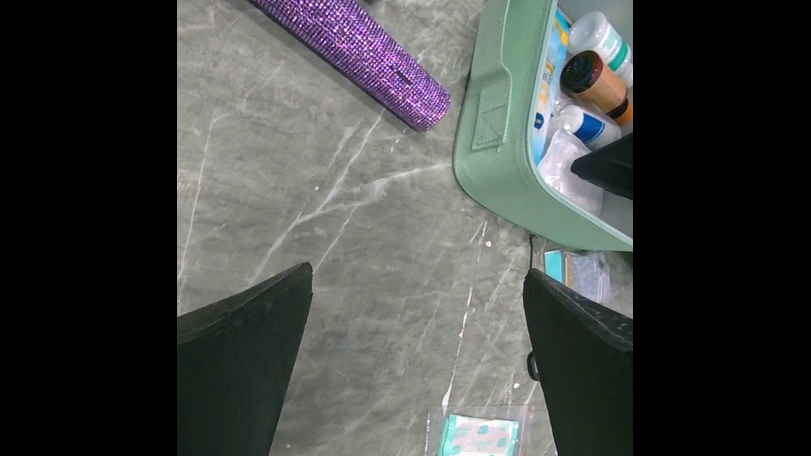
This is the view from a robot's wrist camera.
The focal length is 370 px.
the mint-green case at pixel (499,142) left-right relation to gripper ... Right.
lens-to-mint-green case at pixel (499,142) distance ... 27.3 centimeters.
